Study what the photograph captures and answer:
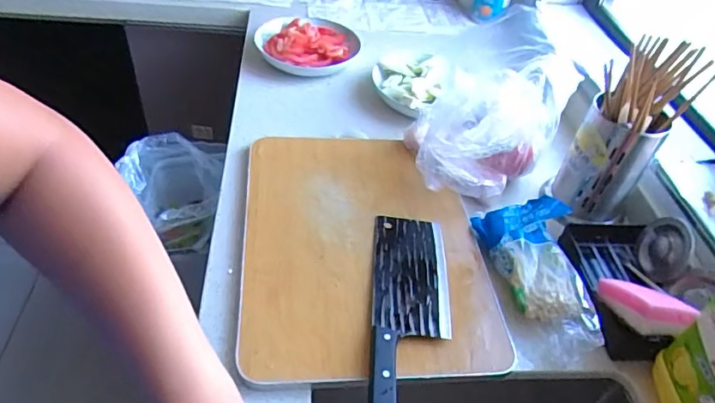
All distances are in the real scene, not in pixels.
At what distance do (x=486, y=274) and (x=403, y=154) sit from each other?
23.1 cm

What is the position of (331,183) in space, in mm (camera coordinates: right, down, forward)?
(-37, -25, 741)

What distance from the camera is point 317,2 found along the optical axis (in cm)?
120.5

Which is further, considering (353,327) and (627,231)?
(627,231)

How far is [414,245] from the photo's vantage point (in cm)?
66.3

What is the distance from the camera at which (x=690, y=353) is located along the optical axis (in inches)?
20.34

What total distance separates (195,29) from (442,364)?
0.926m

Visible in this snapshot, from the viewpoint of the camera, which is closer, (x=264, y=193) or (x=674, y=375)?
(x=674, y=375)

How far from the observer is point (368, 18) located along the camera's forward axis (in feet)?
3.899

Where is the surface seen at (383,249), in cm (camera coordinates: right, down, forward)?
(3.2, 6.0, 64.9)

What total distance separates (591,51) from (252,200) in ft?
3.182

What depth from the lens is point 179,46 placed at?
3.922ft

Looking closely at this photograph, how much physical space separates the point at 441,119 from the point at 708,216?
365mm

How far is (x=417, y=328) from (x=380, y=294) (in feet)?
0.183

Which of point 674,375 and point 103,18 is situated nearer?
point 674,375

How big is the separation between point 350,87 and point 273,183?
31.3cm

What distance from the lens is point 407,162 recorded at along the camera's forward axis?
0.784m

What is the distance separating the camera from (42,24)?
1.182 metres

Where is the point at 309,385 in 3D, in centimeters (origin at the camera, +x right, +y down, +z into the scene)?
(-4.9, 18.6, 52.9)

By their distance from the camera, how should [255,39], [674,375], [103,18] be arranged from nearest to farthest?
[674,375], [255,39], [103,18]

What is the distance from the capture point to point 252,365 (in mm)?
531

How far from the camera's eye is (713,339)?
0.484 m

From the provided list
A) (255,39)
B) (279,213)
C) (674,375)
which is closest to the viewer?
(674,375)
